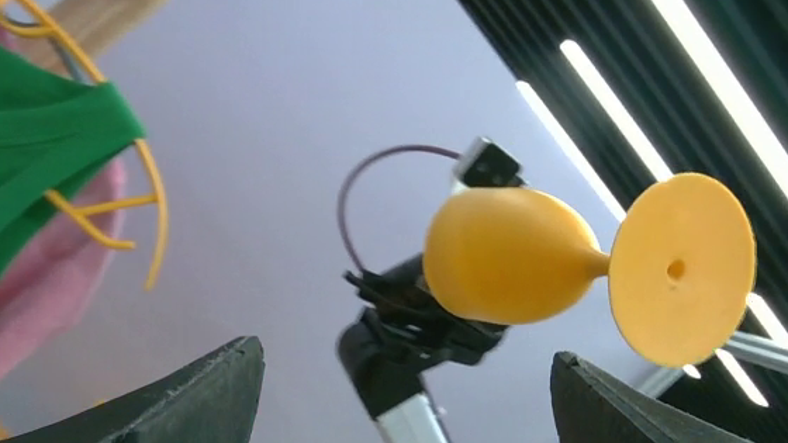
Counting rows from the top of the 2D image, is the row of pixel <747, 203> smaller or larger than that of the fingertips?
Smaller.
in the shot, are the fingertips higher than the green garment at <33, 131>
No.
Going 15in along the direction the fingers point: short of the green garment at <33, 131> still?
No.
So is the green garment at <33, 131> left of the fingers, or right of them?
Left.
